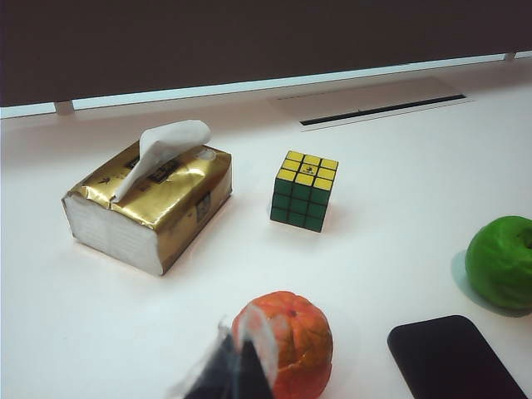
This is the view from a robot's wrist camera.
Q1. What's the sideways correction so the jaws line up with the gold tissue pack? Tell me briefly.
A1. Around 9.8 cm to the left.

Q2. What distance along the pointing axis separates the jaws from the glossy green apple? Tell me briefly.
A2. Approx. 20.3 cm.

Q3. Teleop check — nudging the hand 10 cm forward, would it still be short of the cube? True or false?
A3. True.

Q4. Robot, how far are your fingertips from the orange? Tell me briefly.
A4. 14.9 cm.

